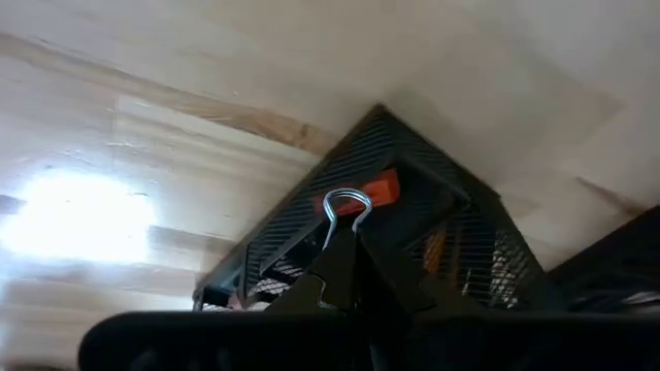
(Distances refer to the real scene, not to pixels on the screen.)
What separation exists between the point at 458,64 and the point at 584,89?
0.218 ft

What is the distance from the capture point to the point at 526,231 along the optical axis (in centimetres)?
23.5

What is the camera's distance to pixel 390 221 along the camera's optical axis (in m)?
0.167

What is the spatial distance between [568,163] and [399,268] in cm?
16.9

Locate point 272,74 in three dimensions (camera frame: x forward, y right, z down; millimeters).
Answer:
(140, -25, -48)

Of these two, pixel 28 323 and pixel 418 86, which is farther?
pixel 28 323

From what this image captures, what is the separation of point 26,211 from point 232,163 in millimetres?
123

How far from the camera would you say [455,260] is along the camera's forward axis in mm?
160

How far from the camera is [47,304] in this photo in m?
0.255

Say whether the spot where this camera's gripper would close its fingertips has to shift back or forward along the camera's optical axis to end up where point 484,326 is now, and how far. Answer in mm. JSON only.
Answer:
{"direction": "back", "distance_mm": 75}

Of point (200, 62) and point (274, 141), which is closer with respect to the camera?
point (200, 62)

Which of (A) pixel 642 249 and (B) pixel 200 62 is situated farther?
(A) pixel 642 249

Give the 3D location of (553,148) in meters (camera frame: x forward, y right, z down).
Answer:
(0.181, 0.121, -0.022)

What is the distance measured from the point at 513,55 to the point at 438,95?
0.034 metres

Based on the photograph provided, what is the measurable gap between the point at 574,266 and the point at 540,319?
0.957ft

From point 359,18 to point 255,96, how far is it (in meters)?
0.054

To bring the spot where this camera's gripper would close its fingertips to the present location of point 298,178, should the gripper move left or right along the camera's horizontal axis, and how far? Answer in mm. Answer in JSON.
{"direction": "left", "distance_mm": 28}

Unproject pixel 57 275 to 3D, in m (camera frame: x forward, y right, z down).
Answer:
(0.229, -0.191, 0.061)

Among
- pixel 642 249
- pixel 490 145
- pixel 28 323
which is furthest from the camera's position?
pixel 28 323

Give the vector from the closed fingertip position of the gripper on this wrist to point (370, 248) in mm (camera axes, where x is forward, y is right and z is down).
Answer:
(-22, 0, -3)

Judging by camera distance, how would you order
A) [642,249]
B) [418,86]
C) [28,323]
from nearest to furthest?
[418,86]
[642,249]
[28,323]

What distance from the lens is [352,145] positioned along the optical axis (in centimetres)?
16.0

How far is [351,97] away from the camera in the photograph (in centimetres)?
15.0

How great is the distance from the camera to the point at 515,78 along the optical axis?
0.490ft

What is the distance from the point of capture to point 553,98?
0.520 feet

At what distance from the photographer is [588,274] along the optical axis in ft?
0.846

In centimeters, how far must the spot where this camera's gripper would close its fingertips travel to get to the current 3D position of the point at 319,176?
6.9
